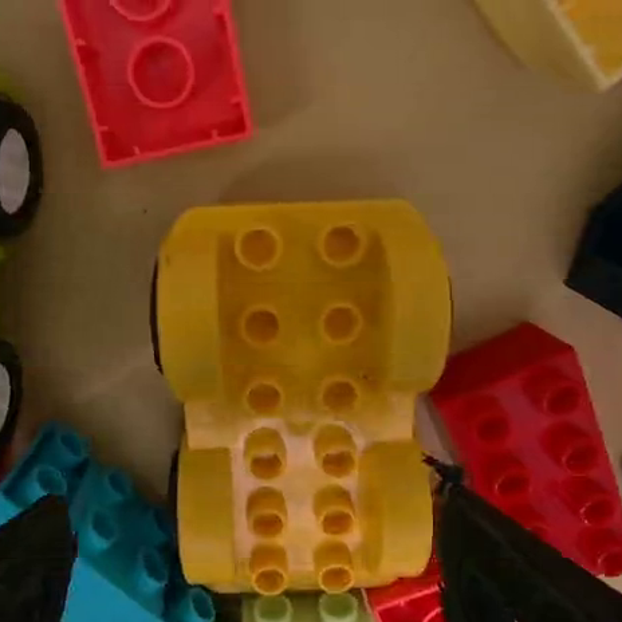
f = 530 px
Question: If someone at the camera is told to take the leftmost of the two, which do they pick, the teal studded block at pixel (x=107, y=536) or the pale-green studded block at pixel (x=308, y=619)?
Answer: the teal studded block

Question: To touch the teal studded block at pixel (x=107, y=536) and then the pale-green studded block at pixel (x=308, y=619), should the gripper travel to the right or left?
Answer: right

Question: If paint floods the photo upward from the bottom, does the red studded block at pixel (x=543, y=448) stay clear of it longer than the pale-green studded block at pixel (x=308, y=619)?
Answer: yes

